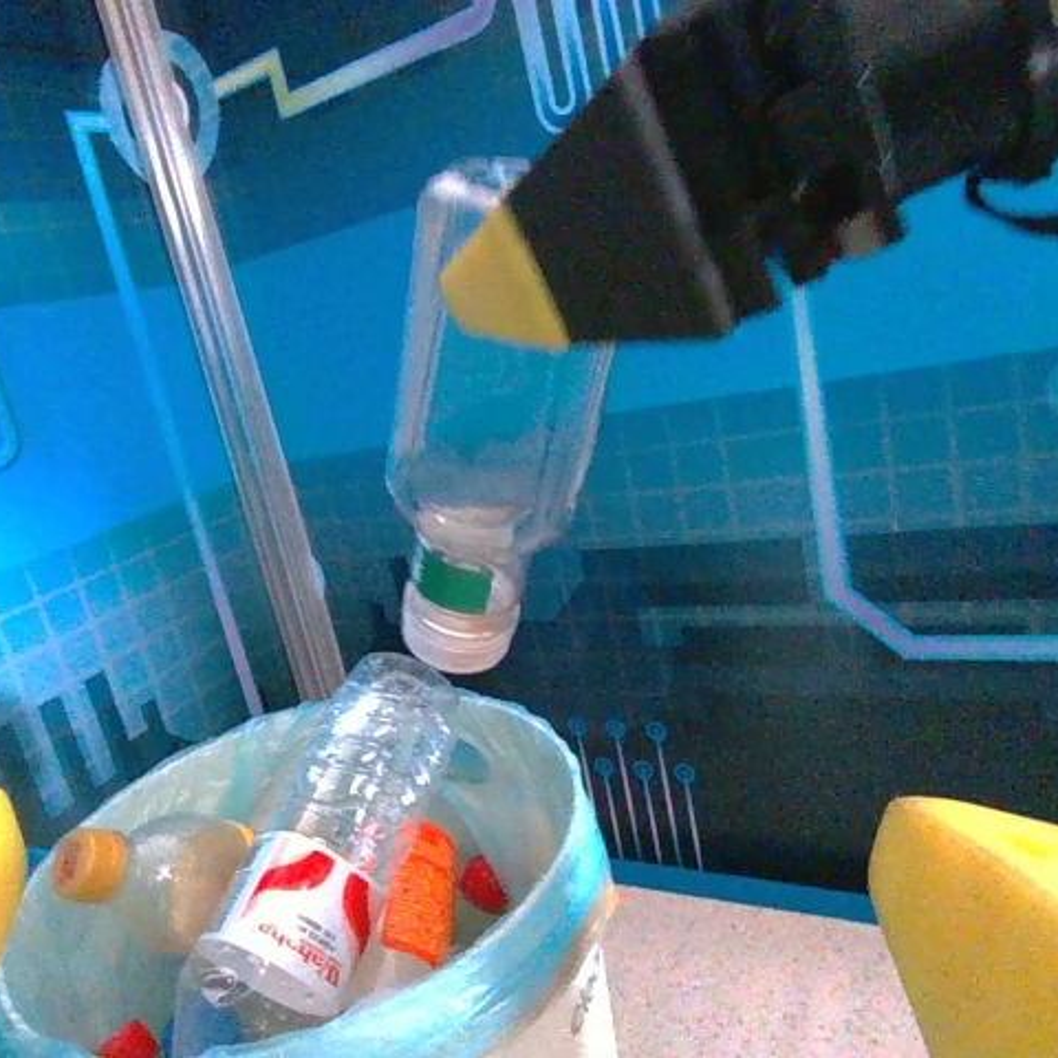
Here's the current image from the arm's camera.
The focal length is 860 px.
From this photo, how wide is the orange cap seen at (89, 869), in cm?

3.1 centimeters

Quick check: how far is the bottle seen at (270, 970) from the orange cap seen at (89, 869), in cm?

9.7 centimeters

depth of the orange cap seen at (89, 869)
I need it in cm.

36.8 centimeters

